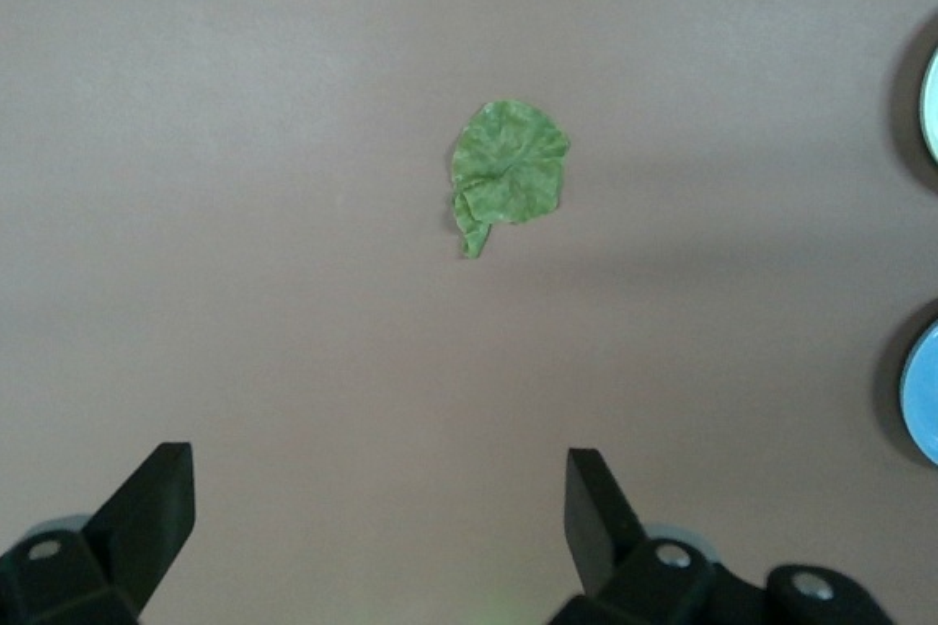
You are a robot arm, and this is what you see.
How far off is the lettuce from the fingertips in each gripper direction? right by 8.7 cm; up by 8.6 cm; forward by 42.9 cm
